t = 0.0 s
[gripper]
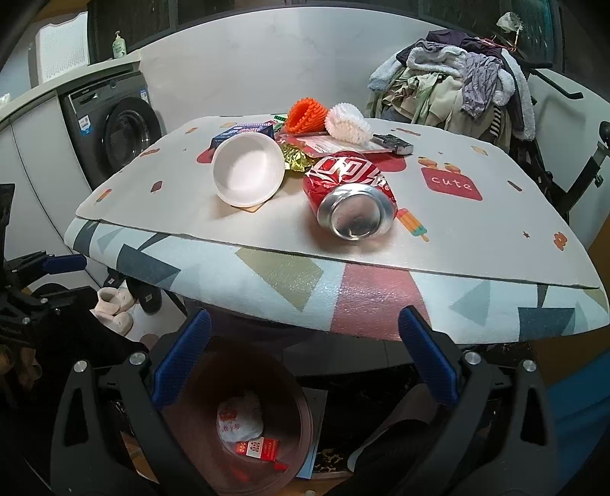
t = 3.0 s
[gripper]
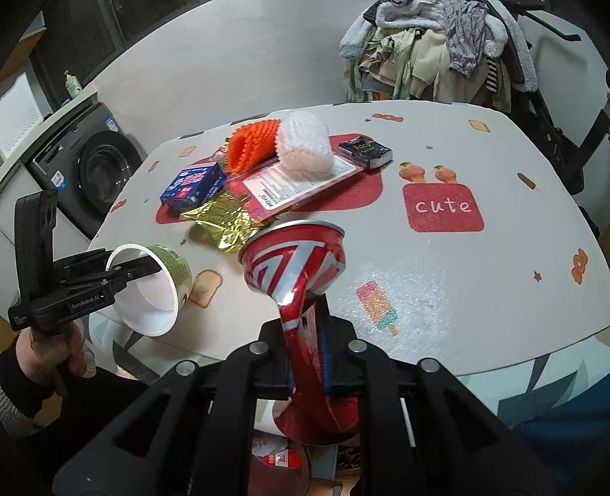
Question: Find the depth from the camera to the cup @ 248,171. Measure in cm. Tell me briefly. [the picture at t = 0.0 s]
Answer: The depth of the cup @ 248,171 is 25.4 cm.

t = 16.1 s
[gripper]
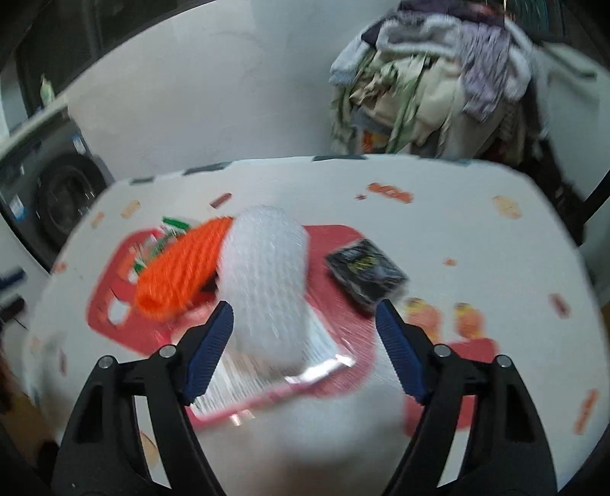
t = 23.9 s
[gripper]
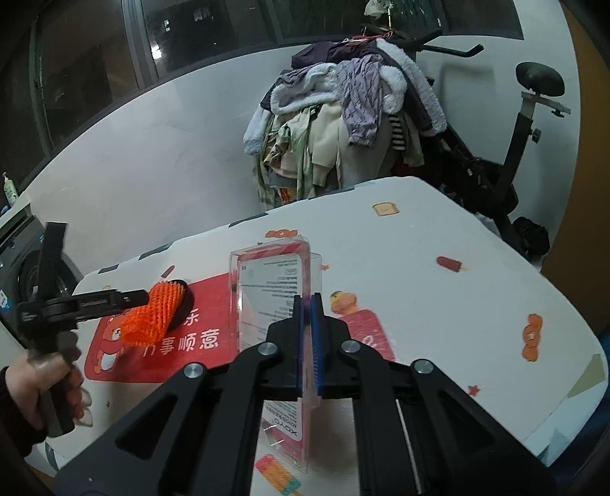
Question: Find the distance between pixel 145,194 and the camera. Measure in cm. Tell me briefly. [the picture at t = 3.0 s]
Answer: The distance between the lens and pixel 145,194 is 42.7 cm.

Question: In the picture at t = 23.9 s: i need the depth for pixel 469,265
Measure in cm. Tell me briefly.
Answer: From the lens, pixel 469,265 is about 24.9 cm away.

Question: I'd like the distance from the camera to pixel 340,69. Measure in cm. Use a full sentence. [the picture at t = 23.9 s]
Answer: From the look of it, pixel 340,69 is 56.7 cm from the camera.

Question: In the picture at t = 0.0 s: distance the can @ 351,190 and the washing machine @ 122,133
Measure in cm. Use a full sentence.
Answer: Going straight from the can @ 351,190 to the washing machine @ 122,133 covers 133.6 cm.

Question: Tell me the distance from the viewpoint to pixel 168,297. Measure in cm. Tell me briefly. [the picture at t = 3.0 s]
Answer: The camera sees pixel 168,297 at a depth of 19.3 cm.

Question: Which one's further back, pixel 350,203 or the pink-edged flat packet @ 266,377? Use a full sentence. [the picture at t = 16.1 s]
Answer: Depth comparison of pixel 350,203 and the pink-edged flat packet @ 266,377: the farther is pixel 350,203.

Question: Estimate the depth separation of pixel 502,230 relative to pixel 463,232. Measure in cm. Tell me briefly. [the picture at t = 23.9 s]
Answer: The extra depth of pixel 502,230 over pixel 463,232 is 39.9 cm.

